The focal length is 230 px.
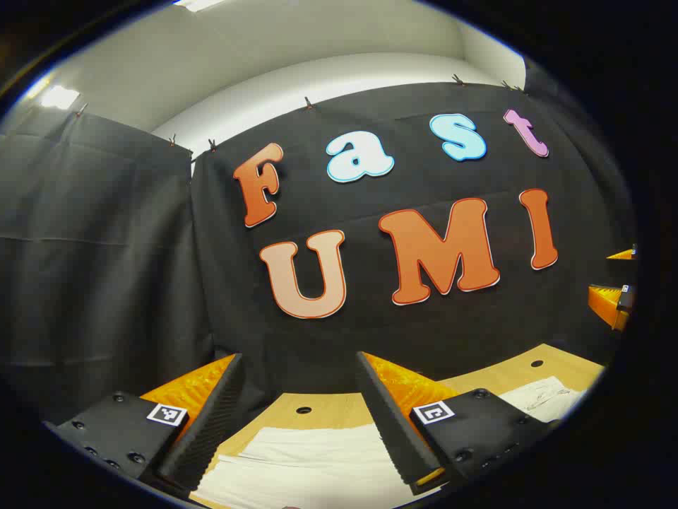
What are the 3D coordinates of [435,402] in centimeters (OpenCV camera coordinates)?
(4.8, 7.3, 7.2)

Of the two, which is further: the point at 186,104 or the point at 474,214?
the point at 186,104

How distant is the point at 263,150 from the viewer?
795mm

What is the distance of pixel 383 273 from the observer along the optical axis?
643mm

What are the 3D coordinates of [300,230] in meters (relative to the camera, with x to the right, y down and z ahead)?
(-0.125, -0.091, 0.722)

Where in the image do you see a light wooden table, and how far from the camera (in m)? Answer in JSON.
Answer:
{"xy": [333, 406], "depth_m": 0.534}

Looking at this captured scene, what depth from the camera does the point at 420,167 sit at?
66.0 centimetres

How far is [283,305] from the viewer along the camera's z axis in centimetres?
69.8

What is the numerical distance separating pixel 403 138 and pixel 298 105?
1.806 feet

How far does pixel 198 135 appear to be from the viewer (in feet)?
3.171

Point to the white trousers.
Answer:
(542, 400)

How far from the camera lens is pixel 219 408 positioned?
0.224ft

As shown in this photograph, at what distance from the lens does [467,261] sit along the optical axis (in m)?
0.579

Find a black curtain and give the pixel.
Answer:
[80, 261]

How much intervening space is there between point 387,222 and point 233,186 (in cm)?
63.4

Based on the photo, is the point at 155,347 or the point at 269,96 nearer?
the point at 155,347

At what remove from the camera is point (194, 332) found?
60.3 cm

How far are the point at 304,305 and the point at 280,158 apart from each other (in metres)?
0.623

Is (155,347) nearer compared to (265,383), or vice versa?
(155,347)

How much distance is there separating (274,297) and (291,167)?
0.537 metres
